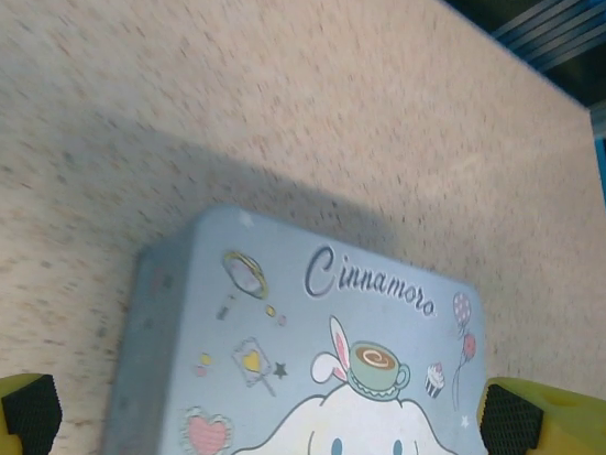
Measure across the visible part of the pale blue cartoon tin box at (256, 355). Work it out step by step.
True size ≈ 18.3 cm
Opposite edges: (120, 355), (483, 355)
Size in pixels = 483 − 120 = 363 px
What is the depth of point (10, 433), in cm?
7.8
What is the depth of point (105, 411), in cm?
19.0
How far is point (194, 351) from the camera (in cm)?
13.9
